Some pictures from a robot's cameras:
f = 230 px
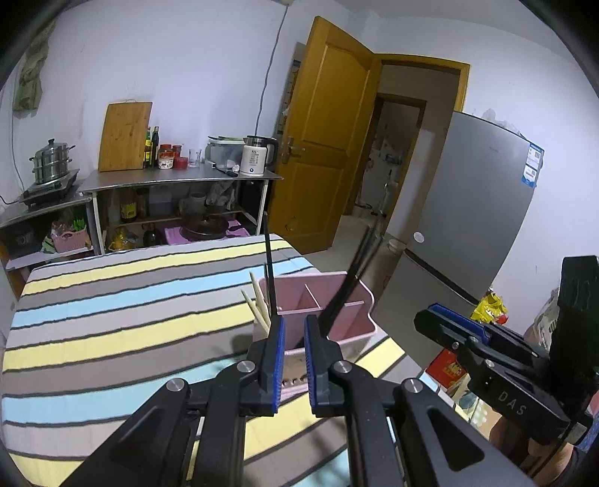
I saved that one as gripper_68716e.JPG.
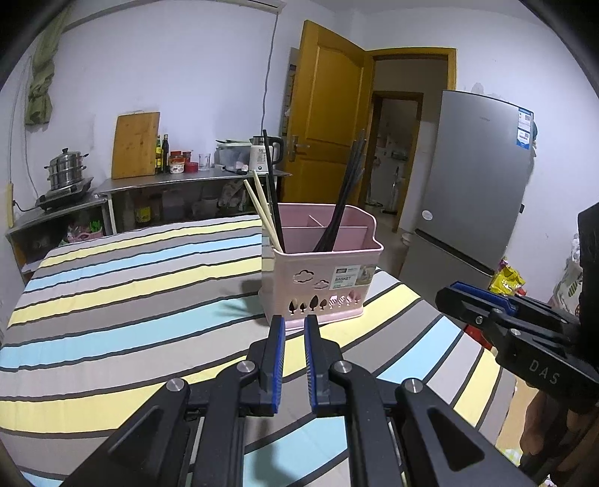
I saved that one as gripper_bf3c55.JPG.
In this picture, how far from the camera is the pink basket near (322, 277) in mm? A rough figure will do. As far as I can tell, the pink basket near (322, 277) is 272mm from the camera.
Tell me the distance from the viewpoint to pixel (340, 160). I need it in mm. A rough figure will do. The image puts pixel (340, 160) at a depth of 1764mm.
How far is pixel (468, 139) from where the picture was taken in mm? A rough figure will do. In this image, the depth of pixel (468, 139) is roughly 705mm.
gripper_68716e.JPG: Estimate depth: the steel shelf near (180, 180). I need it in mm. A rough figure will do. From the lens, the steel shelf near (180, 180) is about 999mm away.
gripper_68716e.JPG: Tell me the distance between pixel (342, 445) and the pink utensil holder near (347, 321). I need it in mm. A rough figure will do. Between pixel (342, 445) and the pink utensil holder near (347, 321), the distance is 181mm.
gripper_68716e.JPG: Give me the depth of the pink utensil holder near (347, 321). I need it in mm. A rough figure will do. The distance between the lens and the pink utensil holder near (347, 321) is 320mm.
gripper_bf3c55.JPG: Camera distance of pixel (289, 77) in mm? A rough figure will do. Pixel (289, 77) is at a depth of 1462mm.
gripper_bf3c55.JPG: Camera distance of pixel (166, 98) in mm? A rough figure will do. The depth of pixel (166, 98) is 1065mm.
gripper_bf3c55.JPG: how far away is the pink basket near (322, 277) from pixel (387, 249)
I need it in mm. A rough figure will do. A string stretched from pixel (387, 249) to the pink basket near (322, 277) would measure 2380mm.
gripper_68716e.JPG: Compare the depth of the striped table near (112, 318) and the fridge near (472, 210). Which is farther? As for the striped table near (112, 318) and the fridge near (472, 210), the farther away is the fridge.
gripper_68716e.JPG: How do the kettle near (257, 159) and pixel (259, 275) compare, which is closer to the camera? Between pixel (259, 275) and the kettle near (257, 159), the nearer to the camera turns out to be pixel (259, 275).
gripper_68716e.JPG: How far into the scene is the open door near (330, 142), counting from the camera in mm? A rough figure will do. The open door near (330, 142) is at a depth of 1575mm.
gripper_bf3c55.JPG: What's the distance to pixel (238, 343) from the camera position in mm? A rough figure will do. Seen from the camera, pixel (238, 343) lies at a depth of 257mm.
